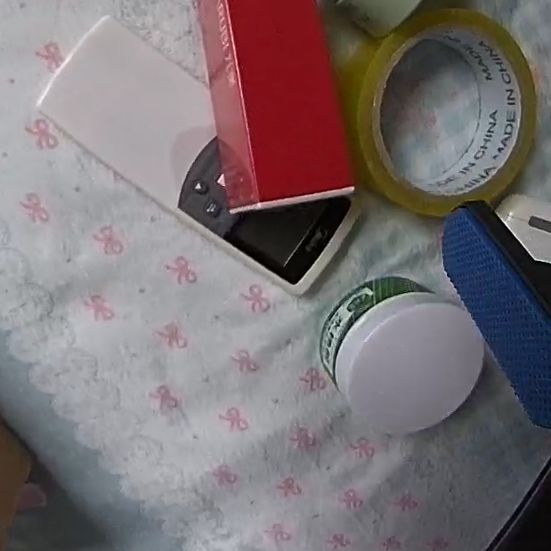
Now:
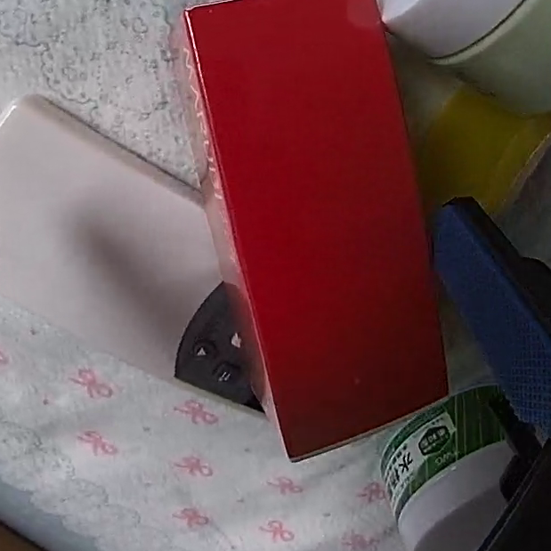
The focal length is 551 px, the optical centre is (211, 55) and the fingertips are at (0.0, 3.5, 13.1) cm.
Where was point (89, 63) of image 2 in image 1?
[150, 5]
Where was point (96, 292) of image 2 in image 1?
[129, 151]
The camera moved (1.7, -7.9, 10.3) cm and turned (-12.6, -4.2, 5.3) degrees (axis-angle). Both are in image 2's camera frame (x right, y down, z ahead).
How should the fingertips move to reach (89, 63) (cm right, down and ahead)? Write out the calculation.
Same point in image 1: (150, 5)
Lens distortion: small
Corrected for the turn = (150, 5) rotated by (12.6, 4.2, -5.3) degrees = (179, -117)
Disparity in y = -117 - 63 = -180 px
Pixels from centre = -117 - 55 = -172 px
Depth = (focal length * move down - pixels from centre * move ahead) / disparity = (551 * (-7.9) - (-172) * 10.3) / (-180) = (-4352.9 - (-1771.6)) / (-180) = -2581.3 / (-180) = 14.3 cm
Right of the camera = (x - centre x) * depth / focal length = (89 - 211) * 14.3 / 551 = -3.2 cm
Down from the camera = (y - centre y) * depth / focal length = (63 - 55) * 14.3 / 551 = 0.2 cm
From the fingertips = (right, down, depth) - fingertips = (-3.2, 0.2, 14.3) - (0.0, 3.5, 13.1) = (-3.2, -3.3, 1.2) cm
Is that point where the fingertips would close? no
